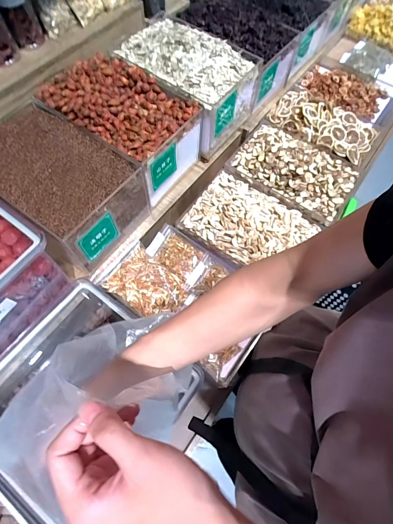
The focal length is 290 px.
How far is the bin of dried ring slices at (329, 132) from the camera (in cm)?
81.5
